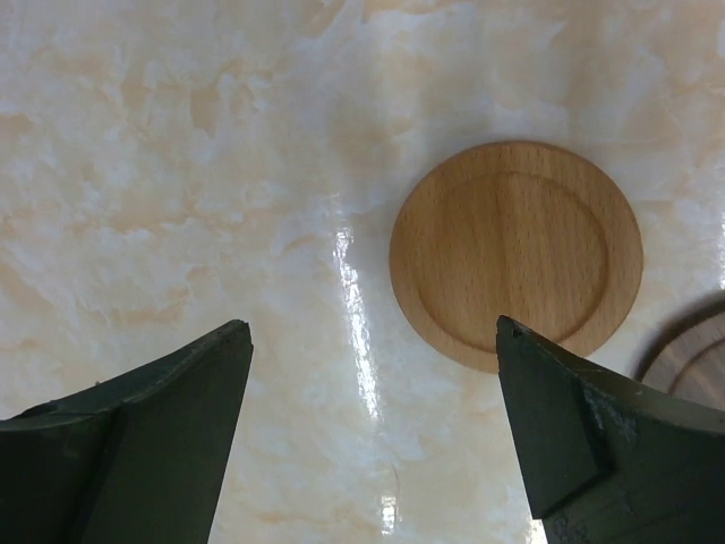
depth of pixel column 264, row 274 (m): 0.20
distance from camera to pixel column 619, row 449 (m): 0.07
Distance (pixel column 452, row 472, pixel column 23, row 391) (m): 0.28
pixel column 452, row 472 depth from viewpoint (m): 0.20
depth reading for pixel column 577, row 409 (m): 0.09
